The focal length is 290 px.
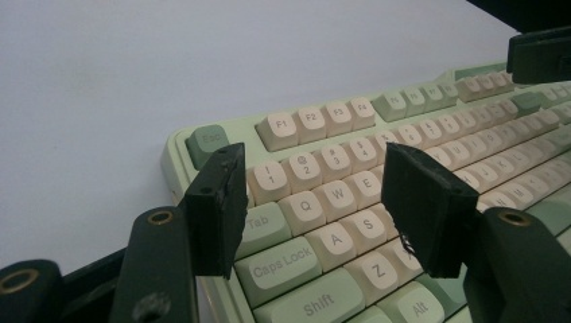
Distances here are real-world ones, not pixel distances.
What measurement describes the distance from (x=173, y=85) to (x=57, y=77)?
0.075 m

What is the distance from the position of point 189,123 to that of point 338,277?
13.7 cm

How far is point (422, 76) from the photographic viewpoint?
30.4cm

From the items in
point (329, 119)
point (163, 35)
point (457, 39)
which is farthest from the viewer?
point (457, 39)

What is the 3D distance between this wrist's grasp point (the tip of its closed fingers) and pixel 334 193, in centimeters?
3.4

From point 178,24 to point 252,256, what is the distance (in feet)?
0.801

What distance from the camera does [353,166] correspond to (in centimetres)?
15.5

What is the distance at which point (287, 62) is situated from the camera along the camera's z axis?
267 mm

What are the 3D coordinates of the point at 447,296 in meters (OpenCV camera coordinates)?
(0.067, 0.056, 0.120)

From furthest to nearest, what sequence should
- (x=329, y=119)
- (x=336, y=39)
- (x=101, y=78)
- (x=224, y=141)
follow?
(x=336, y=39), (x=101, y=78), (x=329, y=119), (x=224, y=141)

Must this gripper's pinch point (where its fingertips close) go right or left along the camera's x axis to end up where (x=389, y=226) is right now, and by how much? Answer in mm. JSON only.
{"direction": "right", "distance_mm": 39}

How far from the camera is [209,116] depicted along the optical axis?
0.665 ft

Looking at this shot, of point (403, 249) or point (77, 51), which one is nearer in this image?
point (403, 249)

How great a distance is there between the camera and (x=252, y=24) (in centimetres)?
30.1

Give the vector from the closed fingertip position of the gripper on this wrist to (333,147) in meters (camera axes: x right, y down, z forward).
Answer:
(0.015, -0.010, 0.043)

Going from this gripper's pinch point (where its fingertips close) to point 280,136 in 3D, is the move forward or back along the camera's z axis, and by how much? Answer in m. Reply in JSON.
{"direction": "forward", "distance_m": 0.038}

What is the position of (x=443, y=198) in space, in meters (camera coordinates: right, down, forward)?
(0.038, 0.009, 0.071)

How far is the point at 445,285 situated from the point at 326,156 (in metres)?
0.077

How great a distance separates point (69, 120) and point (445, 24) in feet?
1.521

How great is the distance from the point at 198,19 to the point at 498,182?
0.934 ft

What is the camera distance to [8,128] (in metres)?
0.164

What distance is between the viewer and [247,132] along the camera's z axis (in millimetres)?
157

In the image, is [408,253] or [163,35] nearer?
[408,253]

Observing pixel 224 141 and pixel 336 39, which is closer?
pixel 224 141

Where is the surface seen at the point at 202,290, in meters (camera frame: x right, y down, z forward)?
(-0.033, 0.052, 0.117)

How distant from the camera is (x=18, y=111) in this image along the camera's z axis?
0.567 feet

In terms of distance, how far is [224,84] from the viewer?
0.229 m
